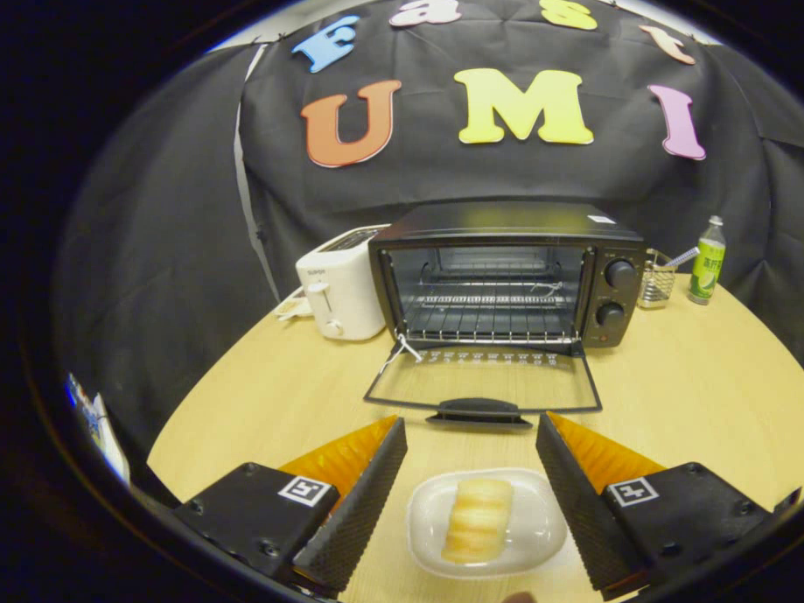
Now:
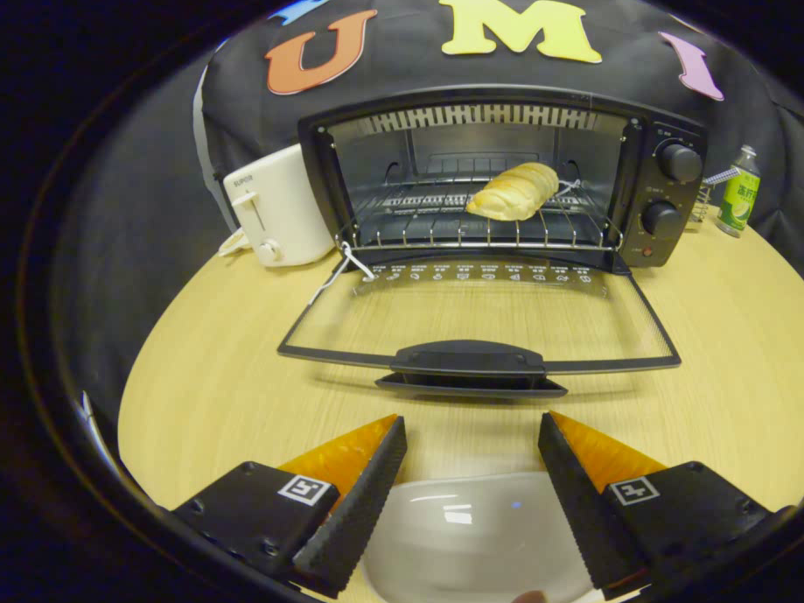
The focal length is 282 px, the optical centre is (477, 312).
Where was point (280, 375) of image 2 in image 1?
[352, 415]
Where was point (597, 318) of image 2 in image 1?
[563, 384]
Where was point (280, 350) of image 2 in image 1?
[365, 399]
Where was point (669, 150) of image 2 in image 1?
[613, 267]
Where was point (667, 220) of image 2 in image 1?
[612, 317]
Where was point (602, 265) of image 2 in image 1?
[565, 352]
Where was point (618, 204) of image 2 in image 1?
[579, 308]
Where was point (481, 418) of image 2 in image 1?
[484, 441]
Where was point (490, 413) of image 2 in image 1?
[490, 439]
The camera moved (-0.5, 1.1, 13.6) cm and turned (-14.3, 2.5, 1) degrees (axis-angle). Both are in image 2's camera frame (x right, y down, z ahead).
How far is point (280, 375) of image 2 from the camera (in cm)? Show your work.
In image 1: (352, 415)
Lens distortion: too large to triangulate
Estimated depth ≈ 17.9 cm
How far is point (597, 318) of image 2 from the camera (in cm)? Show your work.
In image 1: (563, 384)
Lens distortion: too large to triangulate
Estimated depth ≈ 21.6 cm
